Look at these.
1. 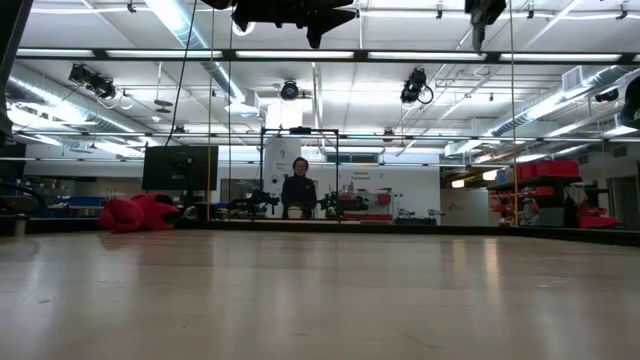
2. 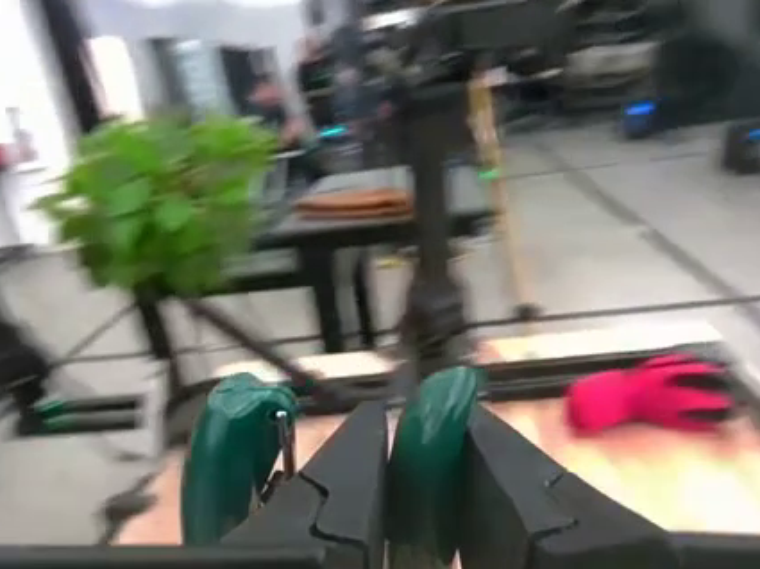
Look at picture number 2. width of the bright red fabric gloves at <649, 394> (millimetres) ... 75
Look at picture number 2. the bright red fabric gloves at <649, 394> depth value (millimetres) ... 659
